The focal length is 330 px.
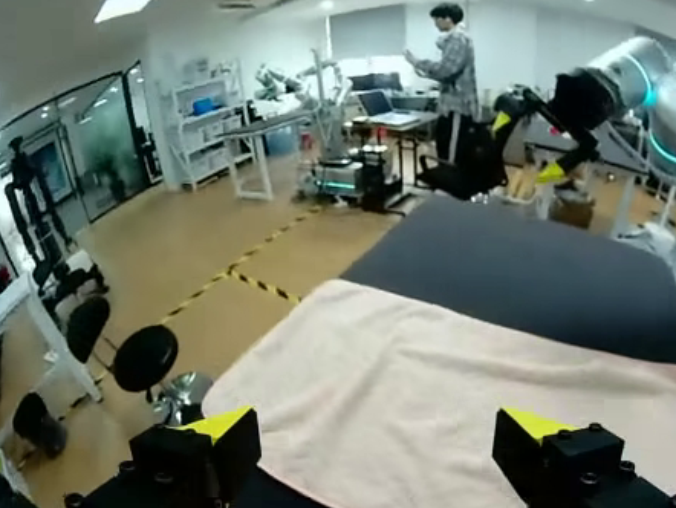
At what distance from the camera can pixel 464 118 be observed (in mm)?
2135

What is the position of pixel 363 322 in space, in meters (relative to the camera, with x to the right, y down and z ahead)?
(0.037, 0.102, 0.477)

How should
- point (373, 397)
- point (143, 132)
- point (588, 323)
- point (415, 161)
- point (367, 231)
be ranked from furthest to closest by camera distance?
point (143, 132), point (415, 161), point (367, 231), point (588, 323), point (373, 397)

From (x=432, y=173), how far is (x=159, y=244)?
235.6 cm

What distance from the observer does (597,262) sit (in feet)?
1.708

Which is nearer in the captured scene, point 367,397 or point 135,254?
point 367,397

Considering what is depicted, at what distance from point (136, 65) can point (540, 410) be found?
4874 mm

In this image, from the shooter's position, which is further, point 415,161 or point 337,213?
point 415,161

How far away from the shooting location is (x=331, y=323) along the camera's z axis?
48.1 centimetres

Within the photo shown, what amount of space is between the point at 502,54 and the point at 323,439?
5391 mm

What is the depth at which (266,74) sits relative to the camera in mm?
2267

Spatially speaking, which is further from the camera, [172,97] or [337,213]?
[172,97]

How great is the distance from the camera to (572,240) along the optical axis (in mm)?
596

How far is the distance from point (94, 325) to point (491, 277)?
1.286 m

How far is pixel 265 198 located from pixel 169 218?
3.774 ft

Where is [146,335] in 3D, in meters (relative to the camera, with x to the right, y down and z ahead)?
(-0.773, 0.299, 1.099)

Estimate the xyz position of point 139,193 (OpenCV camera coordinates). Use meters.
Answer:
(-3.045, -0.993, 4.255)

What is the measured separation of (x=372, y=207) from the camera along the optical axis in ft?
8.315

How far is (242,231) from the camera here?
8.296 ft

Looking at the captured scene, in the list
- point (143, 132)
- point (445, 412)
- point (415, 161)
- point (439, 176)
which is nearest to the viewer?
point (445, 412)

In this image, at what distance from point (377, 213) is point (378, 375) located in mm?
2150

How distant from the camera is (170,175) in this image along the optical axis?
3795mm

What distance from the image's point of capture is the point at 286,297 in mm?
1754
